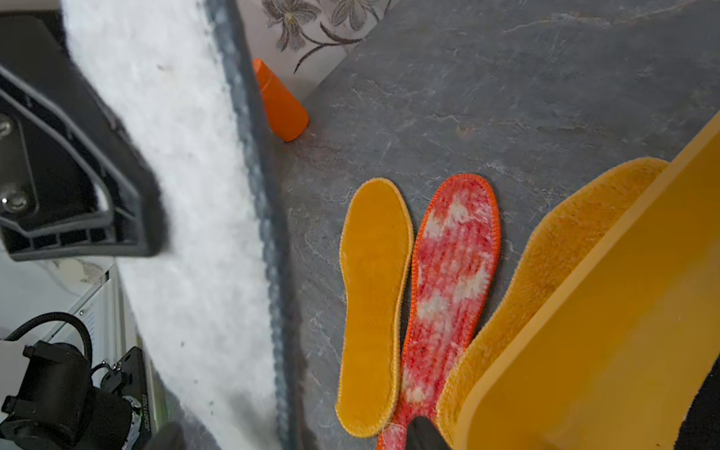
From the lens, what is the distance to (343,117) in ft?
1.989

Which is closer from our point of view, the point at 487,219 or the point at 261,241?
the point at 261,241

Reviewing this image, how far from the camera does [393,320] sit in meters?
0.408

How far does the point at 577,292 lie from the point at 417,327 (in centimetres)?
14.4

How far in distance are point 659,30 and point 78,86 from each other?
47.7 centimetres

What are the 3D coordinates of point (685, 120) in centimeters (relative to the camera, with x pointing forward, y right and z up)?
(37.7, 23.6, 7.4)

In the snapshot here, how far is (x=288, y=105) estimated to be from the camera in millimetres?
612

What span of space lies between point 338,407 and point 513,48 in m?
0.384

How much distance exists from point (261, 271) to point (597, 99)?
1.390 ft

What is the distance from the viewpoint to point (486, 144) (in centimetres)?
46.1

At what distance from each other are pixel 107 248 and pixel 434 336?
31.4 cm

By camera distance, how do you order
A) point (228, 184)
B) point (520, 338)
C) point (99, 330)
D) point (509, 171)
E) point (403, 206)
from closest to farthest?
1. point (228, 184)
2. point (520, 338)
3. point (509, 171)
4. point (403, 206)
5. point (99, 330)

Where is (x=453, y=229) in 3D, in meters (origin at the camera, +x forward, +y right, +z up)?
(0.423, 0.079, -0.002)

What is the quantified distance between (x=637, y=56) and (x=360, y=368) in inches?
13.51

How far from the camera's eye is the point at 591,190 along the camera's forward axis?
37.4cm

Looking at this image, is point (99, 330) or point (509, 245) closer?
point (509, 245)

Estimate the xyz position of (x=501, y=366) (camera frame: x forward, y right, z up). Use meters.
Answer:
(0.274, 0.075, -0.072)

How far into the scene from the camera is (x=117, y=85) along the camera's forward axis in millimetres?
85

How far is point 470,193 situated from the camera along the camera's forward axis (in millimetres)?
433

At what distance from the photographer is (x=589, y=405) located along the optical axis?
1.001 ft

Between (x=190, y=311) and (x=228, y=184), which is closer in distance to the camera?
(x=228, y=184)

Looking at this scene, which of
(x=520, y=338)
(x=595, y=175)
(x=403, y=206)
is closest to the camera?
(x=520, y=338)

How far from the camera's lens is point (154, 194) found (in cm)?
8.8
